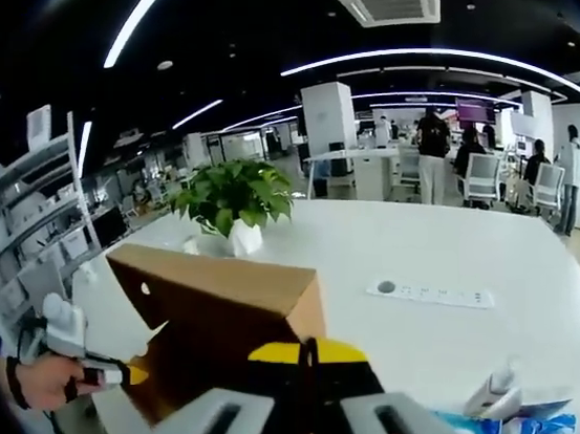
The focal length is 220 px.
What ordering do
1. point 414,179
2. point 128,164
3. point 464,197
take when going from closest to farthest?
point 464,197 < point 414,179 < point 128,164

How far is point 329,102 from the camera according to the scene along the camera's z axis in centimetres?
492.5

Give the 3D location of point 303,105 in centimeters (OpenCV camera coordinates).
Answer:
(30.8, -295.3, 530.1)

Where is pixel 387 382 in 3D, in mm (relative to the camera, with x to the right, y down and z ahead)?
(136, 235, 228)

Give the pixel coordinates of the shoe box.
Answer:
(219, 317)

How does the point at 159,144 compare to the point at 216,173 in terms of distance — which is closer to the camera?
the point at 216,173

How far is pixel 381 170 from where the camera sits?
2857 millimetres

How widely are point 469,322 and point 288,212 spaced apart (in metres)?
0.542

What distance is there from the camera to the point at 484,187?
5.755 feet

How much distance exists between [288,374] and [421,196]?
120.37 inches

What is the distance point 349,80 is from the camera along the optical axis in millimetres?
4972

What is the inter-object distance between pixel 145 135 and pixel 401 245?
6741 millimetres

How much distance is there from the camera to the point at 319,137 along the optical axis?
17.717ft

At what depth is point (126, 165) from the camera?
474.1 cm

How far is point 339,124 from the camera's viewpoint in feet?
16.386

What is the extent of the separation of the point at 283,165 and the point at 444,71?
498.6 cm

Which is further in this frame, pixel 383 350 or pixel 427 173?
pixel 427 173

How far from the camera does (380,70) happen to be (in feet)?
13.416
